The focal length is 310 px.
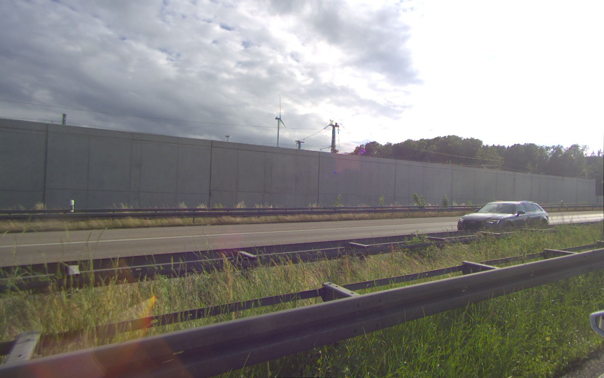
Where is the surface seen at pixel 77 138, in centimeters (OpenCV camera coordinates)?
(-1456, -324, 1991)

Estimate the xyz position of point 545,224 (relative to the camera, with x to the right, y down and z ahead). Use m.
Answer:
(7.23, 0.97, 9.29)

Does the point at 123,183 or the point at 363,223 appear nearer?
the point at 363,223

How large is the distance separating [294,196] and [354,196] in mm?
6831

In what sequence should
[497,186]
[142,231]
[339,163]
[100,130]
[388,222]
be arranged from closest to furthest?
1. [142,231]
2. [388,222]
3. [100,130]
4. [339,163]
5. [497,186]

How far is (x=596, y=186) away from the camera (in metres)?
50.9

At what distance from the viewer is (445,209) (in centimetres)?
2994

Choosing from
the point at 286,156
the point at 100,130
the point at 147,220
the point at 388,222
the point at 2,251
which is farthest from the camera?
the point at 286,156

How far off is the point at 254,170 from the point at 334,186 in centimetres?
835

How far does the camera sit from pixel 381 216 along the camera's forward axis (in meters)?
24.1

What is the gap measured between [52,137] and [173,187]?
7561 millimetres

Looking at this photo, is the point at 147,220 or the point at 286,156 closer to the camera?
the point at 147,220

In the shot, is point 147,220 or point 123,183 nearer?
point 147,220

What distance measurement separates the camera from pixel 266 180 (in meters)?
26.5

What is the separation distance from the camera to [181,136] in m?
23.1

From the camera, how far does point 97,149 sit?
2041 centimetres

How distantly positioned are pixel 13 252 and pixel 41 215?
25.8 ft

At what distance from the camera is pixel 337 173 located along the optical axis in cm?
3025

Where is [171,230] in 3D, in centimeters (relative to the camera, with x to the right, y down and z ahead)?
(-569, 160, 1326)

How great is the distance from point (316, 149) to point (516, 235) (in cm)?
2289

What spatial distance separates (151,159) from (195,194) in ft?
12.7

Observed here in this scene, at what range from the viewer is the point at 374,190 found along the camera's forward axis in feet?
107

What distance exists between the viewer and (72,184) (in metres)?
19.8
